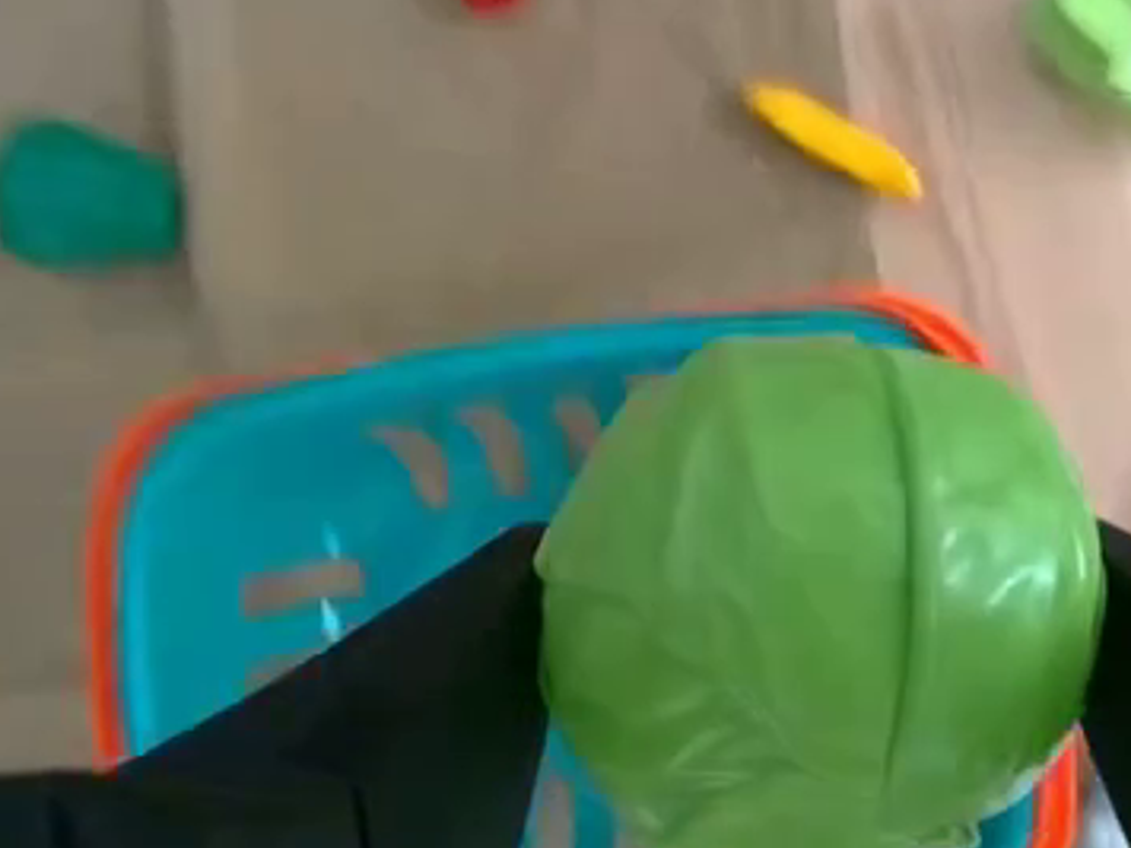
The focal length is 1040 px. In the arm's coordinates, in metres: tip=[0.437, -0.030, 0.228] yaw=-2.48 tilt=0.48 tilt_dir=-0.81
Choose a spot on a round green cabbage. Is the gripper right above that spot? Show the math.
Round green cabbage: at (821, 605)
Spot straight below the gripper: (822, 564)
Error right in the picture ≈ -0.002 m
Error up in the picture ≈ -0.002 m
Picture right, in the arm's axes = (cos(yaw), sin(yaw)) = (cos(-2.48), sin(-2.48)) = (-0.789, -0.614)
Picture up, in the arm's axes = (-sin(yaw), cos(yaw)) = (0.614, -0.789)
Move = error right × picture right + error up × picture up = -0.002 × (-0.789, -0.614) + (-0.002) × (0.614, -0.789) = (0.000, 0.003) m
Goal = tip + move = (0.437, -0.030) + (0.000, 0.003) = (0.437, -0.027) m
Length of the move = √(0.000² + 0.003²) = 0.003 m
Lined up (within 0.02 m)? 0.003 < 0.02, so yes
